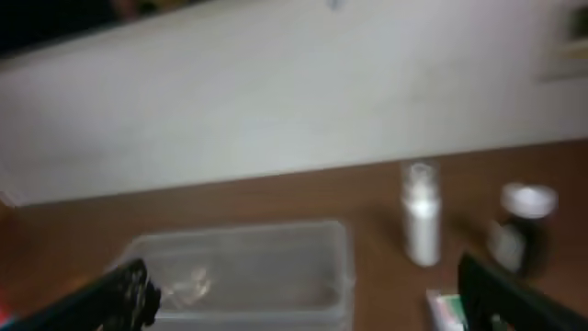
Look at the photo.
From the camera's view, does putting your hand on the right side of the dark white-capped bottle at x=520, y=233 and pushing move the dark white-capped bottle at x=520, y=233 toward the white bottle at x=422, y=221?
Yes.
To push the dark white-capped bottle at x=520, y=233 closer to the white bottle at x=422, y=221, which way in the camera image should the gripper shove it, right or left?
Left.
